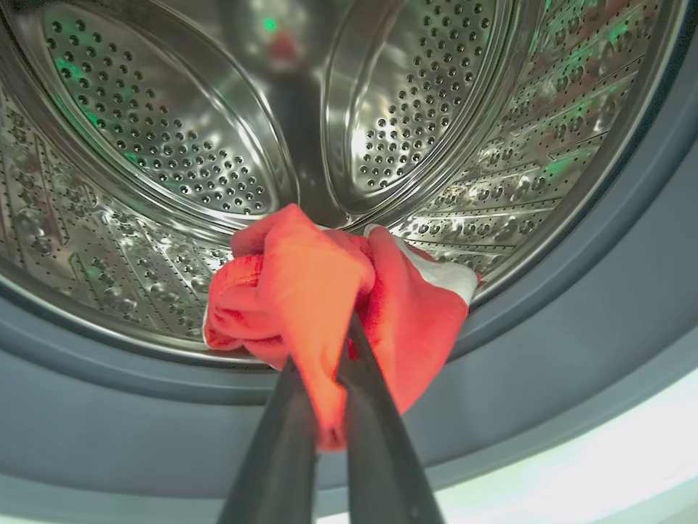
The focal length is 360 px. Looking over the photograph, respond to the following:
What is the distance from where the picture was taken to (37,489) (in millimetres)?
126

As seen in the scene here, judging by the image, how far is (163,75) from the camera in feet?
1.044

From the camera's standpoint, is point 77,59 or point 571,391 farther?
point 77,59

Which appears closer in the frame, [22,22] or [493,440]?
[493,440]

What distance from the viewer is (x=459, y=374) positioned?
16.7 cm

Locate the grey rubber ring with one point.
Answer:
(604, 306)

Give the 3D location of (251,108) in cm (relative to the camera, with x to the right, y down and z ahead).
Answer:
(-9.9, -15.4, 35.3)

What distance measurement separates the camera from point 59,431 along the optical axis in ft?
0.469

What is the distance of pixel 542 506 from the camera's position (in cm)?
17.0

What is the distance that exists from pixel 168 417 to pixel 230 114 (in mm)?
289

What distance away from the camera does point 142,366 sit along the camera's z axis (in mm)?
190

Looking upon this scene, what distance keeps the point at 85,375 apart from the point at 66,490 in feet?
0.175

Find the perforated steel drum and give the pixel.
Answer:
[169, 145]

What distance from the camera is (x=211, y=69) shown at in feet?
1.070

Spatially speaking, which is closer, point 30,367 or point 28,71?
point 30,367

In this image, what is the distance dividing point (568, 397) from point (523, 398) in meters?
0.016

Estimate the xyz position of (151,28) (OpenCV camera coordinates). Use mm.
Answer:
(-171, -203, 294)

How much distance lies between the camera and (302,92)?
345 millimetres
